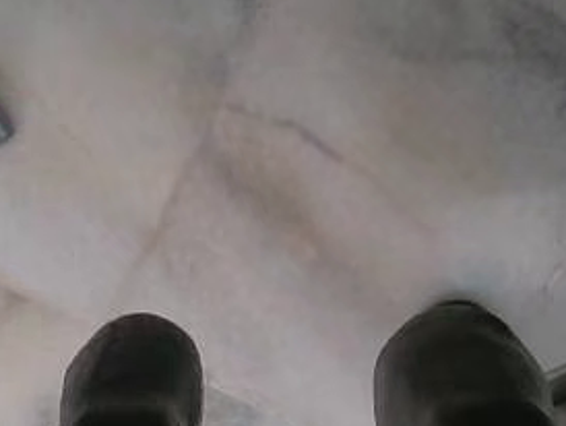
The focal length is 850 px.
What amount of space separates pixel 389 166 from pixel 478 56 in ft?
0.311

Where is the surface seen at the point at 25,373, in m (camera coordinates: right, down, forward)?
(-0.200, 0.124, 0.644)

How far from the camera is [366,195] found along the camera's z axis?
2.028 feet

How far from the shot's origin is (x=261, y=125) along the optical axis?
63.0 cm

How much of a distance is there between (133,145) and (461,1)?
0.829ft

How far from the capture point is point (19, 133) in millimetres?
649

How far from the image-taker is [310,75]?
2.062 ft

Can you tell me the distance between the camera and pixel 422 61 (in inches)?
24.41

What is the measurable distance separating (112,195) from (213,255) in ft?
0.291

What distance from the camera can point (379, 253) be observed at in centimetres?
61.5

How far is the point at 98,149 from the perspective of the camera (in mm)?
642

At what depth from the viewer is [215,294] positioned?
627 millimetres

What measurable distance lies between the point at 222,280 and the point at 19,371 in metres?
0.176

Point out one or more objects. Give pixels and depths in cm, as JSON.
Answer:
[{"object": "floor", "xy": [348, 98], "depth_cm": 62.4}]

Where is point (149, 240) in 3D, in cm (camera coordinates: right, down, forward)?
(-9.9, 2.1, 63.4)
